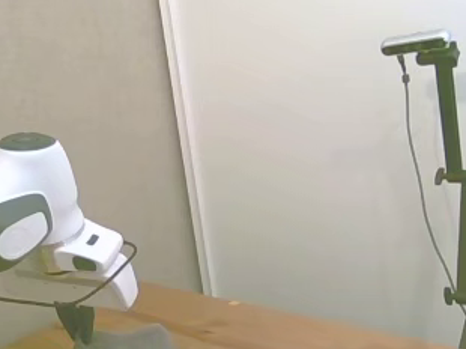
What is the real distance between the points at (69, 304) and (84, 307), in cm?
2.5
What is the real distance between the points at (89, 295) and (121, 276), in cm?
6.6
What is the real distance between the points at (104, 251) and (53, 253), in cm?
6.4
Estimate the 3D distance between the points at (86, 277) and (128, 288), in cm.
5.9
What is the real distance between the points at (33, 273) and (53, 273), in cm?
5.0
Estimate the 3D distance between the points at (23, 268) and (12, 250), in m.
0.163
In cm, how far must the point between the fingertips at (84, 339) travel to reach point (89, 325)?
3.7
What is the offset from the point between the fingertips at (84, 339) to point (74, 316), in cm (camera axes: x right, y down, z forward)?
-0.7, -4.1, -3.6
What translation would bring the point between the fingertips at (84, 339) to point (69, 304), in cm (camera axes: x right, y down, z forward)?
-0.9, -6.1, -5.2
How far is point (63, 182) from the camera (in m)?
0.722
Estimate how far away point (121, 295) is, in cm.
79.4
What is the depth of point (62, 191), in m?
0.723
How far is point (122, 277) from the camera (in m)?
0.786
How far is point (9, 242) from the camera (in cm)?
66.3
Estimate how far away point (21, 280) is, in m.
0.835
